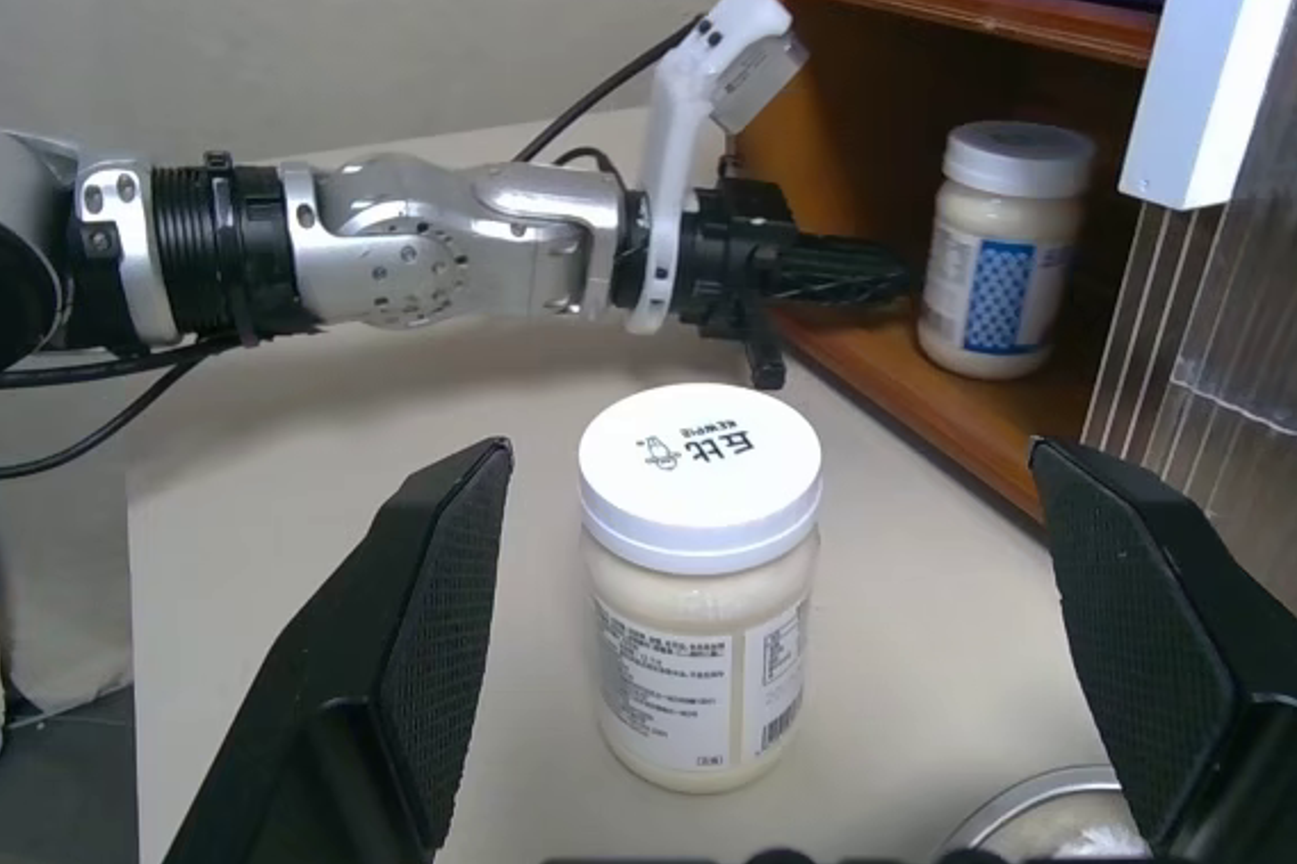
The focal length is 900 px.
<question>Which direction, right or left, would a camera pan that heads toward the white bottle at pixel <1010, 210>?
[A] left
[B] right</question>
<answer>B</answer>
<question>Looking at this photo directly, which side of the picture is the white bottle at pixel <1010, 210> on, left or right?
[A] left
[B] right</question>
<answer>B</answer>
